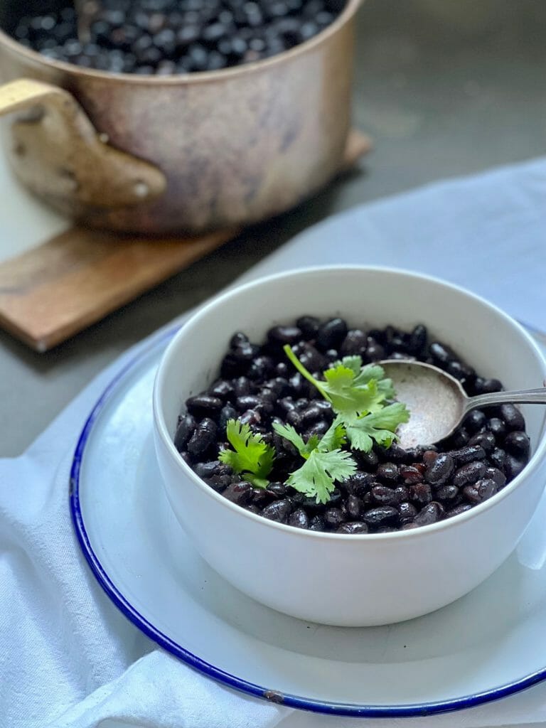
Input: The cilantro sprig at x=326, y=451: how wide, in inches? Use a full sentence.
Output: The estimated width of the cilantro sprig at x=326, y=451 is 2 inches.
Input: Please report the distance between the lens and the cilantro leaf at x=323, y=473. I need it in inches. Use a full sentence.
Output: The picture puts the cilantro leaf at x=323, y=473 at a depth of 17 inches.
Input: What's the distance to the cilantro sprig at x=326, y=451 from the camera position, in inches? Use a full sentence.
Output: Measured from the camera, the cilantro sprig at x=326, y=451 is 17 inches away.
